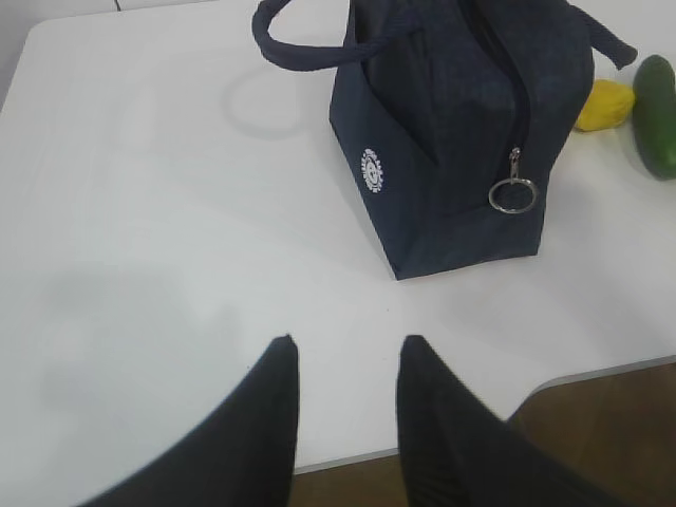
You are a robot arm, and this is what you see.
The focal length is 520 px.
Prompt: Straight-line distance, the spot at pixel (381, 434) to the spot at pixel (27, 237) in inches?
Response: 13.1 inches

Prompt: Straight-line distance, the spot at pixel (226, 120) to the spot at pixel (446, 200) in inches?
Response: 11.3 inches

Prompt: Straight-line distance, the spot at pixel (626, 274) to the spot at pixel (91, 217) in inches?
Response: 17.5 inches

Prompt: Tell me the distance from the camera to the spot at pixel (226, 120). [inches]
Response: 20.9 inches

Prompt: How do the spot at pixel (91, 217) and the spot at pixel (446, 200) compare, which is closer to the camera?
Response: the spot at pixel (446, 200)

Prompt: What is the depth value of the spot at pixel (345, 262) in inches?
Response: 16.6 inches

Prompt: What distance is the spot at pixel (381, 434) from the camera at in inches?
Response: 13.3 inches

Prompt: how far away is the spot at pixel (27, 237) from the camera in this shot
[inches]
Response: 17.4 inches

